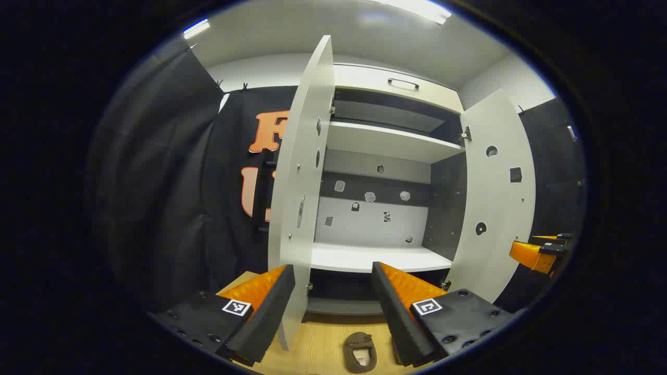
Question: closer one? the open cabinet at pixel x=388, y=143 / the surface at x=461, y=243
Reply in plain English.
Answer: In this photo, of the open cabinet at pixel x=388, y=143 and the surface at x=461, y=243, the one closer to the camera is the surface at x=461, y=243.

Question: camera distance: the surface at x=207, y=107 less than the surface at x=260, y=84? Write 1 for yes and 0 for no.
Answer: 1

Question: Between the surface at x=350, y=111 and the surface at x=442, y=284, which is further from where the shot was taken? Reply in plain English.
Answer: Looking at the surface at x=442, y=284 and the surface at x=350, y=111, the one further back is the surface at x=350, y=111.

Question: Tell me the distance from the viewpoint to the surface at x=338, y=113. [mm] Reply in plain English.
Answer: The estimated depth of the surface at x=338, y=113 from the camera is 699 mm.

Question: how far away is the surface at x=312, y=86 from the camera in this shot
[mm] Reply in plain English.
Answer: The distance between the lens and the surface at x=312, y=86 is 207 mm.

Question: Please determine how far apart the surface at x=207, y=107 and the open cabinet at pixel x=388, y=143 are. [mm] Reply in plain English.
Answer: Taking depth into account, the surface at x=207, y=107 and the open cabinet at pixel x=388, y=143 are 1082 mm apart.

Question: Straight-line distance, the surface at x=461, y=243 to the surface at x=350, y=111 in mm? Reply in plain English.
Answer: The estimated distance from the surface at x=350, y=111 to the surface at x=461, y=243 is 737 mm.

